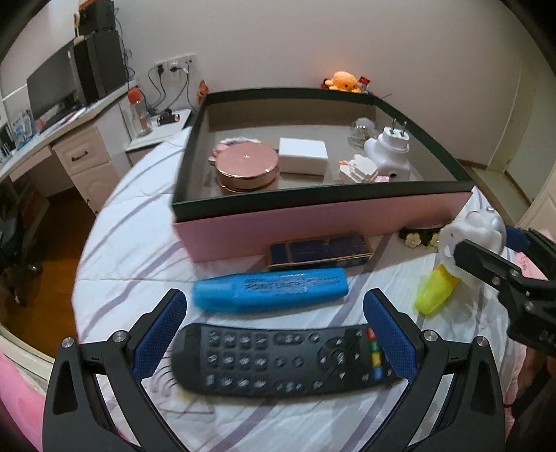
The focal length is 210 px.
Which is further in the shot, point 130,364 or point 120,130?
point 120,130

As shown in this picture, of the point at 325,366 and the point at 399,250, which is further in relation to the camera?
the point at 399,250

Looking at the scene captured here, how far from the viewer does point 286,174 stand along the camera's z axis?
0.209 meters

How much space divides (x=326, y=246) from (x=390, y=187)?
0.061 metres

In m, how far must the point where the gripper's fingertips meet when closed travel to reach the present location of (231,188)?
0.066

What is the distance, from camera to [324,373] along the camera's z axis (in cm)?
9.4

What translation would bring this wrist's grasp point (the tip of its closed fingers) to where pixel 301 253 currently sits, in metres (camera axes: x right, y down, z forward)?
(0.020, -0.018, 0.012)

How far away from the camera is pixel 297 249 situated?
0.145m

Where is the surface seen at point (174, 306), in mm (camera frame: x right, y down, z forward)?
(-47, 37, 90)

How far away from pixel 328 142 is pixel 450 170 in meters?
0.160

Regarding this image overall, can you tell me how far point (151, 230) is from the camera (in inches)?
6.54

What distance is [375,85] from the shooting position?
3.496 feet

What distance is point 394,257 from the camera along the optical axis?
0.155 m

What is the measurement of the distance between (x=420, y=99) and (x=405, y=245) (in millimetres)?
1720

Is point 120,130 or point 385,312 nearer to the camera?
point 385,312

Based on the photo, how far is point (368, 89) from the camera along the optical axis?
3.576ft

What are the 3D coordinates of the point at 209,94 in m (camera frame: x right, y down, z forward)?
(-0.088, -0.186, 0.247)

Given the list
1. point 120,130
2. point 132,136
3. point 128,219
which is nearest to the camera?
point 128,219

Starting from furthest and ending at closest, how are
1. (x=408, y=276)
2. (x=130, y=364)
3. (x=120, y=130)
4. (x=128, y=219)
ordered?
(x=120, y=130), (x=128, y=219), (x=408, y=276), (x=130, y=364)

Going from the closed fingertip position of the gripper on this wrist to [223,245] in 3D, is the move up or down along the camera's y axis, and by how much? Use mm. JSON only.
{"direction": "up", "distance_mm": 23}

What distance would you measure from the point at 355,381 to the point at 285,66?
131.8cm

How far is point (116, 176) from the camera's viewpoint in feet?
2.478

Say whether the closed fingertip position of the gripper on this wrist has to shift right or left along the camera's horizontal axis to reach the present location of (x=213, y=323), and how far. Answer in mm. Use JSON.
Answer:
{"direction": "left", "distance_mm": 36}

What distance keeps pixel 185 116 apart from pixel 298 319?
1172 millimetres

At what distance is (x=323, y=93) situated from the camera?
0.886ft

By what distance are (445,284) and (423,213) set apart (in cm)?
6.5

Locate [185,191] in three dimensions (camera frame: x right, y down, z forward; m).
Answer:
(-0.062, -0.027, 0.142)
